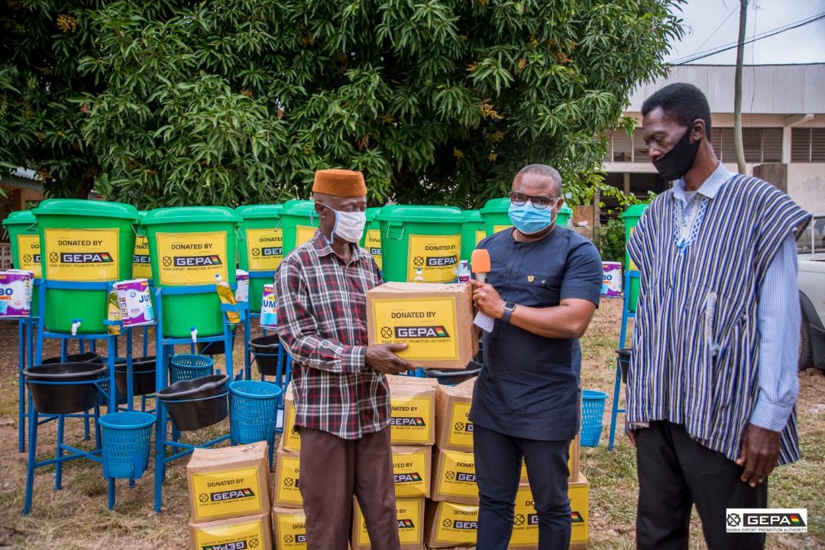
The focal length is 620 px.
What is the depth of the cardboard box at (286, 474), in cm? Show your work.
Endpoints: (287, 451), (287, 507)
True span: about 30.3 cm
Span in the image = 507 - 451 = 56 px
Distance from the camera = focal length * true span / span in the image = 620 * 30.3 / 56 = 335.5 cm
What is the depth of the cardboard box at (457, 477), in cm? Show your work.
Endpoints: (454, 450), (454, 502)
True span: about 28.4 cm
Span in the image = 502 - 450 = 52 px
Distance from the camera = focal length * true span / span in the image = 620 * 28.4 / 52 = 338.6 cm
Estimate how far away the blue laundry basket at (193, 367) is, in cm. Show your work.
Endpoints: (169, 369), (213, 360)
True span: about 35.4 cm
Span in the image = sqrt((213 - 169)^2 + (369 - 360)^2) = 45 px
Distance from the camera = focal length * true span / span in the image = 620 * 35.4 / 45 = 487.7 cm
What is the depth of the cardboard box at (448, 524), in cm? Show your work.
Endpoints: (424, 524), (477, 524)
True span: about 28.8 cm
Span in the image = 477 - 424 = 53 px
Distance from the camera = focal length * true span / span in the image = 620 * 28.8 / 53 = 336.9 cm
